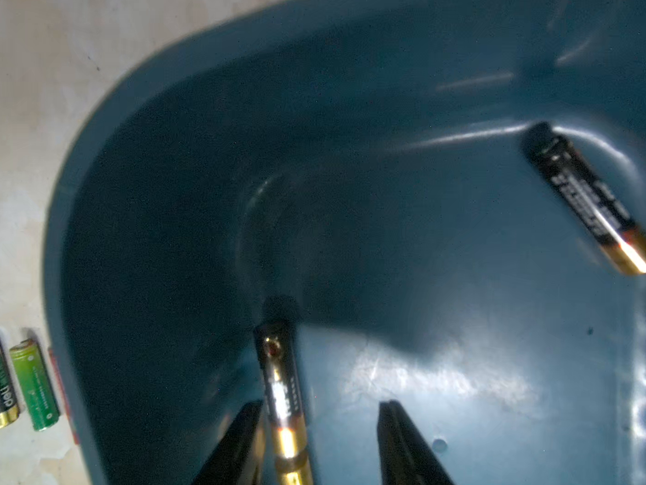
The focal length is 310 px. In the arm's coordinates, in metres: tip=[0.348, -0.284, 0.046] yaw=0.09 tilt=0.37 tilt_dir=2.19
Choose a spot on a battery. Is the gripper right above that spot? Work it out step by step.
Battery: pixel (284, 393)
Where the gripper would land: (342, 368)
Error right in the image ≈ -0.022 m
Error up in the image ≈ -0.008 m
Image right, in the arm's axes = (cos(yaw), sin(yaw)) = (cos(0.09), sin(0.09)) = (0.996, 0.090)
Image up, in the arm's axes = (-sin(yaw), cos(yaw)) = (-0.090, 0.996)
Move = error right · image right + error up · image up = -0.022 · (0.996, 0.090) + (-0.008) · (-0.090, 0.996) = (-0.021, -0.010) m
Goal = tip + move = (0.348, -0.284) + (-0.021, -0.010) = (0.327, -0.294) m
Length of the move = √((-0.021)² + (-0.010)²) = 0.023 m
Lined up (within 0.02 m)? 0.023 ≥ 0.02, so no
